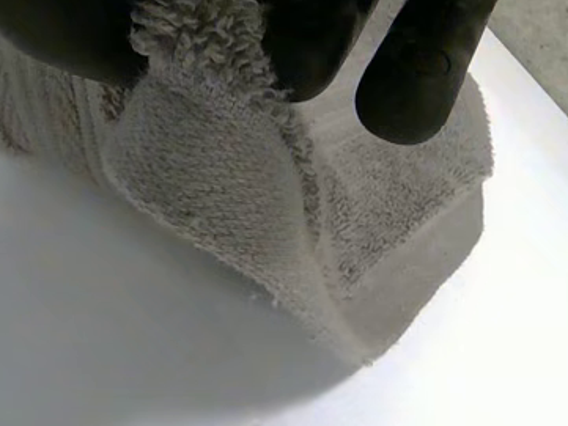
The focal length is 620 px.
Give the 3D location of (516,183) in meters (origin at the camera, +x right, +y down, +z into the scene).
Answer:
(0.143, -0.020, 0.404)

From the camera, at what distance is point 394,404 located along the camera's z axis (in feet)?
0.682

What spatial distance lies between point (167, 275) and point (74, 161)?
0.041 m

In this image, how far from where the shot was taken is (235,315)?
0.597 ft

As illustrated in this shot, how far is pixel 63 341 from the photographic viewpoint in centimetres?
14.3

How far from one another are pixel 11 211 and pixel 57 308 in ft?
0.092

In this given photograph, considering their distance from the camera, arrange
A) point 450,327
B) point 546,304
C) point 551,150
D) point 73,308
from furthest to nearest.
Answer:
point 551,150, point 546,304, point 450,327, point 73,308

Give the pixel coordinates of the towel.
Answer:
(197, 168)

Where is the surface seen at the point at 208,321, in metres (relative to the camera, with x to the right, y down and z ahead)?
(-0.021, 0.030, 0.175)

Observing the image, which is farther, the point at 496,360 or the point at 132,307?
the point at 496,360

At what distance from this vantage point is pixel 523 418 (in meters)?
0.254

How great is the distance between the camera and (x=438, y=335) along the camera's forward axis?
0.245 m

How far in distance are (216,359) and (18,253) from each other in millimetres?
59

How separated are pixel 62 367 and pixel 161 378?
0.084ft

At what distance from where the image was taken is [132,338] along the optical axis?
0.155 metres

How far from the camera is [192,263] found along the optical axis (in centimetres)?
18.0

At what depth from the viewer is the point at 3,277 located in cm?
14.1

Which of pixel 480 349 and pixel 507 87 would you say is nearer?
pixel 480 349
